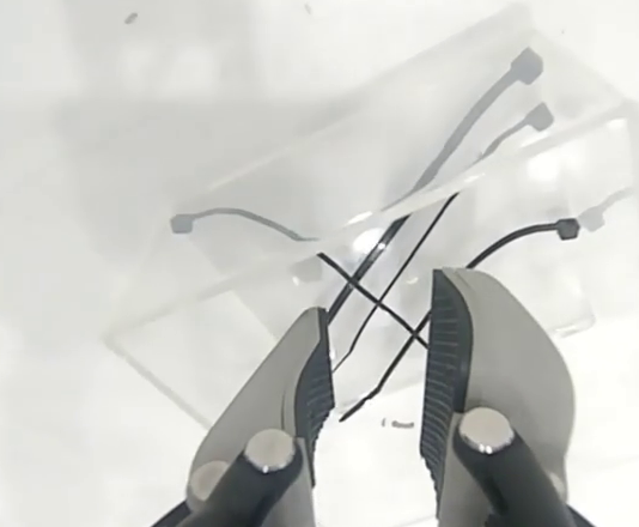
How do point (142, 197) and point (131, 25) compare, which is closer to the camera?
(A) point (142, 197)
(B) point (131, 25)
(B)

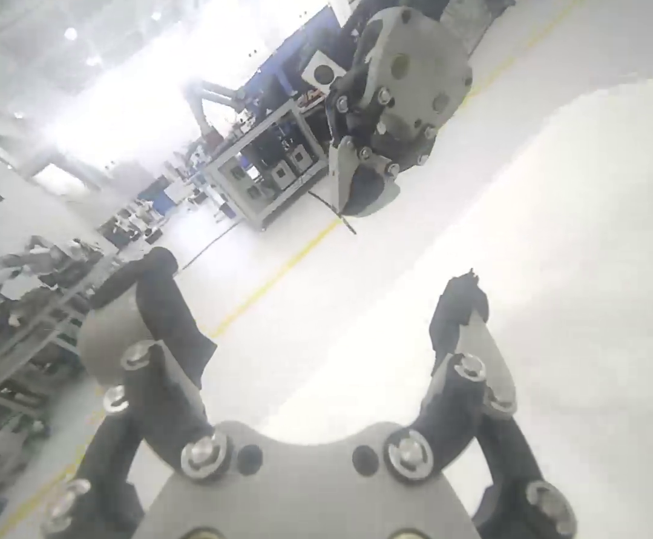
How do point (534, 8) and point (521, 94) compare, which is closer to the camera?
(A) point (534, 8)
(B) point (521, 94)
(B)

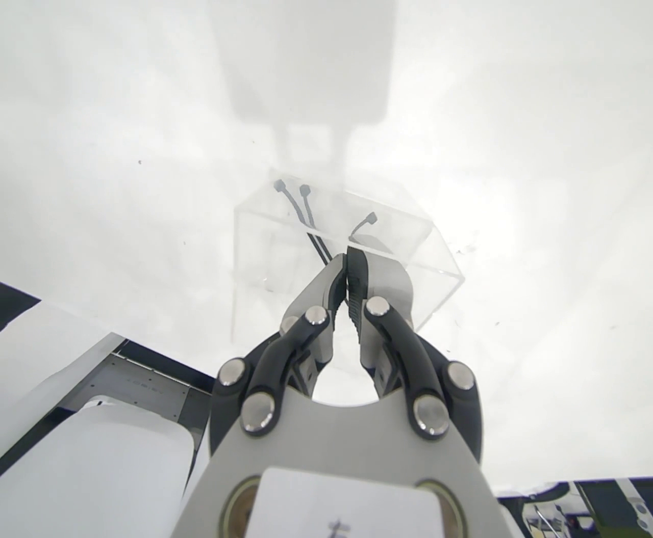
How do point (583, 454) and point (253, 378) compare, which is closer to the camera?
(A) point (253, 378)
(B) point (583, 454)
(A)

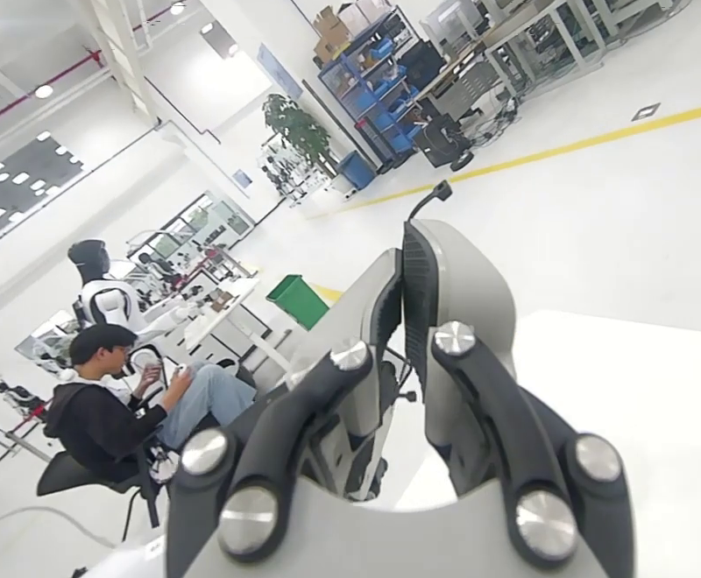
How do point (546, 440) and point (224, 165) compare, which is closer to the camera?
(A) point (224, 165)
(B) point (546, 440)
(B)

